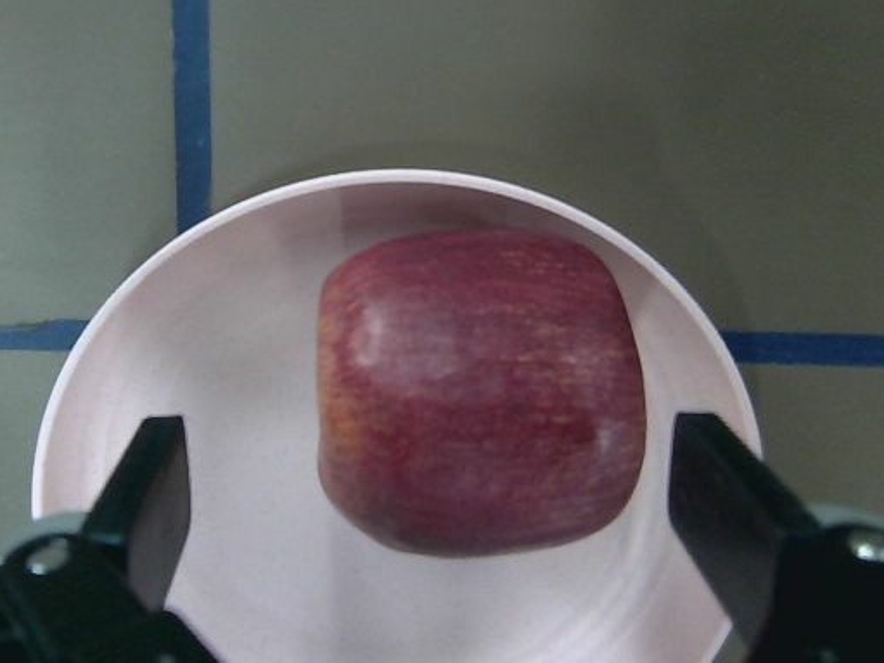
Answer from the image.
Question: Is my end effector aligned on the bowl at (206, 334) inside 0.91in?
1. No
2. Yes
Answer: 1.

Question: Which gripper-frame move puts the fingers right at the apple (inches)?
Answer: right 0.4in / up 0.3in / back 0.1in

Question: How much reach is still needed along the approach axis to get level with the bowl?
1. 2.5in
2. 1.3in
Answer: 1.

